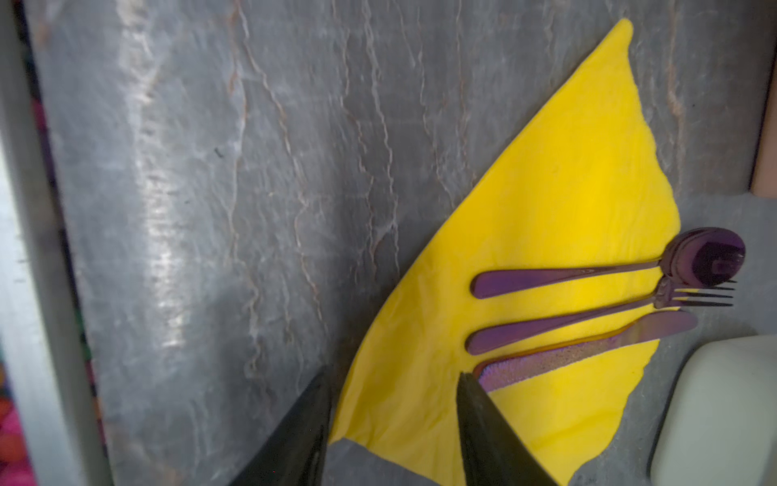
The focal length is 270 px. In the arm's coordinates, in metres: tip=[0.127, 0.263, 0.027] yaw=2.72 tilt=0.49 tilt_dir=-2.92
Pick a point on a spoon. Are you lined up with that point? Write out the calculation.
Spoon: at (702, 257)
Spot straight below the gripper: (373, 362)
Error right in the image ≈ 0.219 m
Error up in the image ≈ 0.019 m
Image right, in the arm's axes = (cos(yaw), sin(yaw)) = (cos(2.72), sin(2.72)) = (-0.912, 0.409)
Image up, in the arm's axes = (-sin(yaw), cos(yaw)) = (-0.409, -0.912)
Move = error right * image right + error up * image up = 0.219 * (-0.912, 0.409) + 0.019 * (-0.409, -0.912) = (-0.207, 0.072) m
Target = tip + move = (0.127, 0.263) + (-0.207, 0.072) = (-0.080, 0.335) m
Length of the move = sqrt((-0.207)^2 + 0.072^2) = 0.219 m
Lined up (within 0.02 m)? 0.219 >= 0.02, so no
